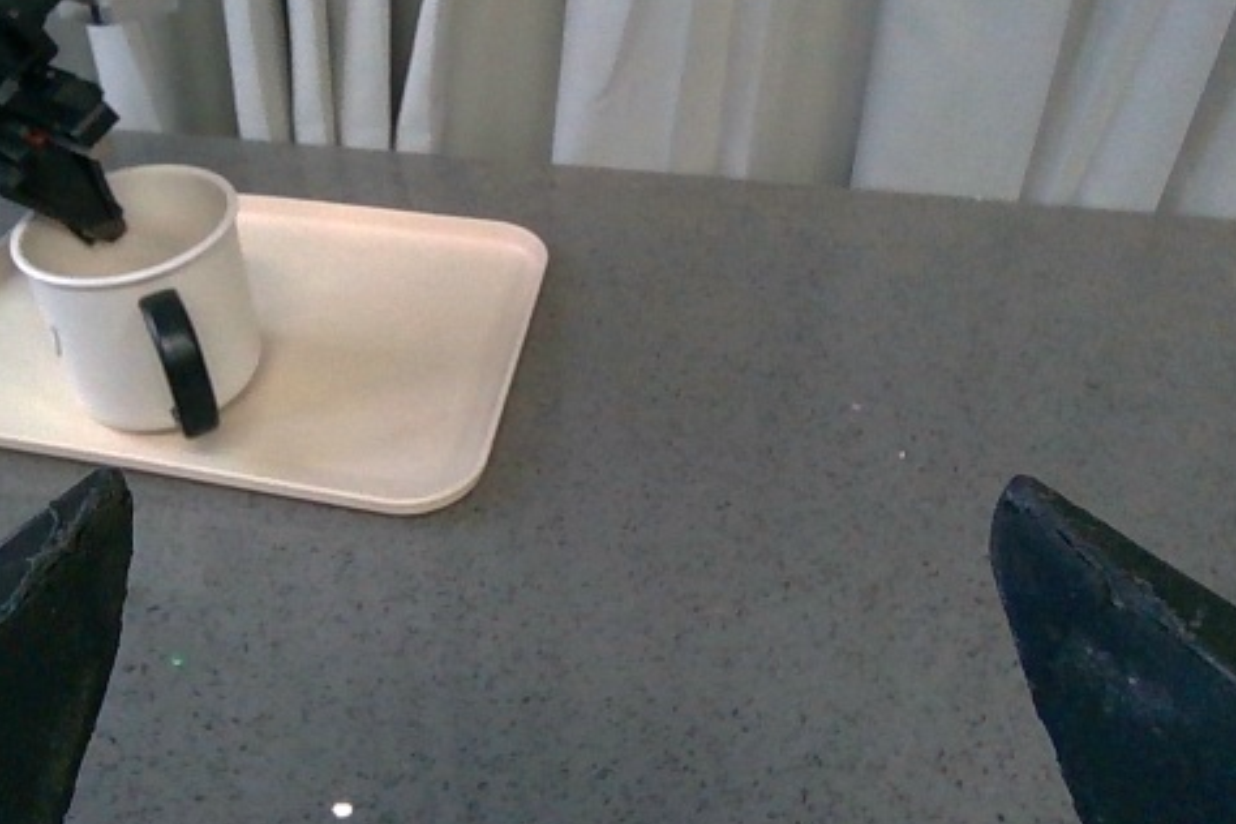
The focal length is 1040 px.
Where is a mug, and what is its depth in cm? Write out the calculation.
Pixel: (149, 311)
Edge pixels: (56, 349), (244, 263)
Apparent span = sqrt((244 - 56)^2 + (349 - 263)^2) = 207 px
Physical span: about 8.8 cm
Distance from the camera = focal length * physical span / apparent span = 1040 * 8.8 / 207 = 44.2 cm
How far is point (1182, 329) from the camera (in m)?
0.532
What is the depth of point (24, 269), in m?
0.421
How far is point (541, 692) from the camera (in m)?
0.354
